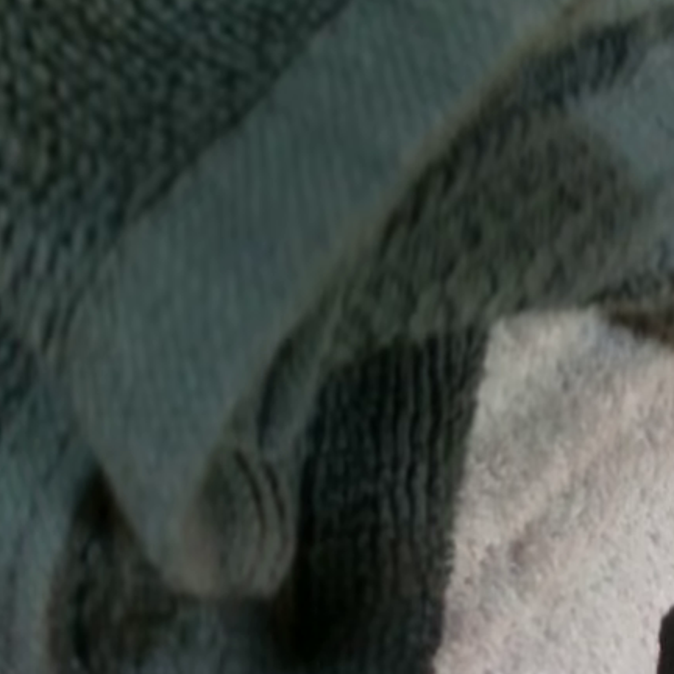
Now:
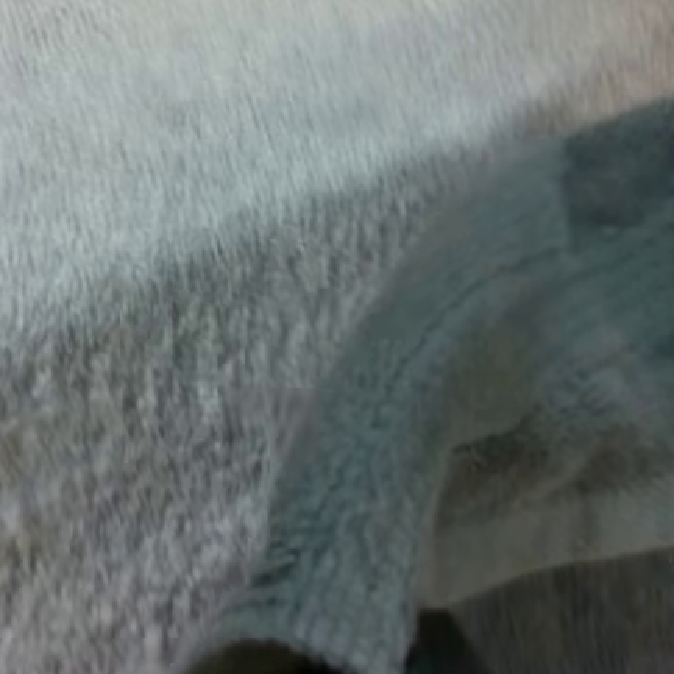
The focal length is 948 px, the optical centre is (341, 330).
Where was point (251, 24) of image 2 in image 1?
out of view
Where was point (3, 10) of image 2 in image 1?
out of view
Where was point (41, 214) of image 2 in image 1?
out of view
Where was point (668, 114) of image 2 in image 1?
out of view
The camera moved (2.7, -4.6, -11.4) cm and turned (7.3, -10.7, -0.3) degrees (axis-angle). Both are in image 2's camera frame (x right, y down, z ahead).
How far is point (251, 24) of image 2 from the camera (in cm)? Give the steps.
Match in image 1: out of view, so can't triangulate
Depth by eye ≈ 22.8 cm
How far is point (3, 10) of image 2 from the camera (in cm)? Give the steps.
Match in image 1: out of view, so can't triangulate
Depth by eye ≈ 20.3 cm
